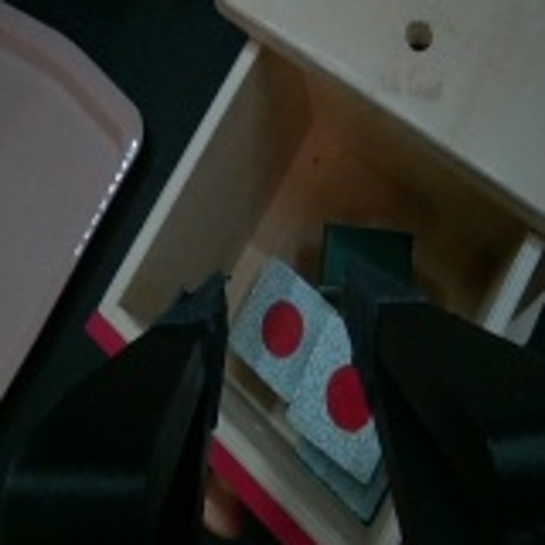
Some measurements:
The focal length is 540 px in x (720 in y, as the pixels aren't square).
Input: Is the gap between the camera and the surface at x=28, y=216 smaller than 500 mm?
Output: Yes.
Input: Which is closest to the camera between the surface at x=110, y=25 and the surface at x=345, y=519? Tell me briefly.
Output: Closer: the surface at x=345, y=519
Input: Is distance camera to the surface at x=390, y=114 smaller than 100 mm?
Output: No.
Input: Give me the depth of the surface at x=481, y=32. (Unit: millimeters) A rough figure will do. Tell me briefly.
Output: About 157 mm from the camera.
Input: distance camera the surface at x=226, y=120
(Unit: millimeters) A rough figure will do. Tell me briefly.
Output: Maybe 183 mm.
